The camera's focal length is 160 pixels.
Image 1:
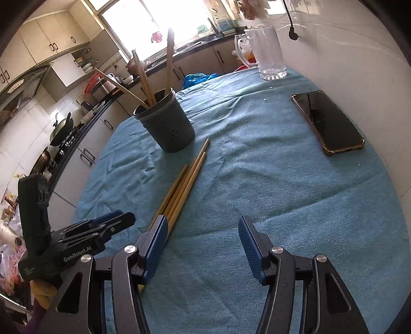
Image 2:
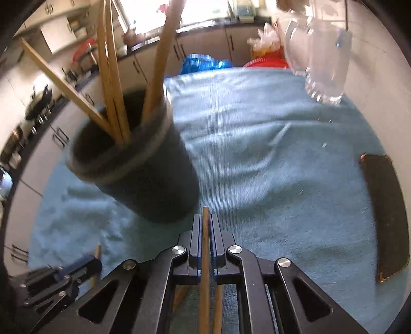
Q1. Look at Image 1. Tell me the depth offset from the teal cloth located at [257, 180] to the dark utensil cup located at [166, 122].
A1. 55 millimeters.

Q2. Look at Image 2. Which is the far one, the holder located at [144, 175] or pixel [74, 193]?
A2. Pixel [74, 193].

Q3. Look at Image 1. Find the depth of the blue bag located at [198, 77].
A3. 776 millimeters.

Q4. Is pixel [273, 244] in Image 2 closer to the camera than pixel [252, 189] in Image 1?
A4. Yes.

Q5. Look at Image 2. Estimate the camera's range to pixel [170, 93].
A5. 289 millimeters.

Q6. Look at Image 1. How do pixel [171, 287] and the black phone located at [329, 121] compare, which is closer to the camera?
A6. Pixel [171, 287].

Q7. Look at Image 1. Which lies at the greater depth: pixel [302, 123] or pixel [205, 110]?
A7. Pixel [205, 110].

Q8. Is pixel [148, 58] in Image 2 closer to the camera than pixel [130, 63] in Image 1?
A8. Yes.

